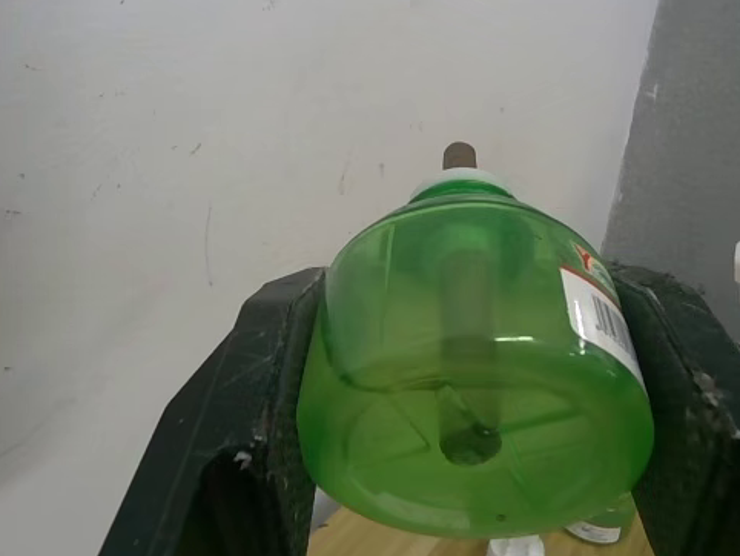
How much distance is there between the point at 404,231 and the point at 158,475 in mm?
42

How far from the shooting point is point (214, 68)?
7.94 inches

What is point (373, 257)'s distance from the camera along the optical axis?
0.084 m

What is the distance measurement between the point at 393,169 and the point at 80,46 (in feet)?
0.538

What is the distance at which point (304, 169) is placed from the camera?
0.253 meters

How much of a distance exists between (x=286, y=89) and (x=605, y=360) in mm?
191

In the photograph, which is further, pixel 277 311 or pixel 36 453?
pixel 36 453

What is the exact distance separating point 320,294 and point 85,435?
0.511 ft

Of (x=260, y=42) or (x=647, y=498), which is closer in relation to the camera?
(x=647, y=498)

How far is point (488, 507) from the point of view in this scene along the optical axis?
0.275 feet

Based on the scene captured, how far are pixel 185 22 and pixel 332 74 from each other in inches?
2.85

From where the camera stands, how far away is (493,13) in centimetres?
32.3

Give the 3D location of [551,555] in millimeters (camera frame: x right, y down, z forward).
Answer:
(93, 141, 310)

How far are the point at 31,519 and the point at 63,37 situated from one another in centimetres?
14.7

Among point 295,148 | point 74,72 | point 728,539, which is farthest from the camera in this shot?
point 295,148

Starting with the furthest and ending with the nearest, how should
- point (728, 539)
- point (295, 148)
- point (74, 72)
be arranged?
1. point (295, 148)
2. point (74, 72)
3. point (728, 539)

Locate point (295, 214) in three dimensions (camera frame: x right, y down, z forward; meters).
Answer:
(-0.031, -0.027, 0.255)

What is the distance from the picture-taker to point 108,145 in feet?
0.597

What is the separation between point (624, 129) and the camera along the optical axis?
1.996 feet

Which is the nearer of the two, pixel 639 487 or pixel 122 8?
pixel 639 487

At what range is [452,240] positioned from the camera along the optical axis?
0.080m

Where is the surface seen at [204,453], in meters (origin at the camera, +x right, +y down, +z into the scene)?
(-0.017, 0.018, 0.064)

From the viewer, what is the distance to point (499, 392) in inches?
2.76
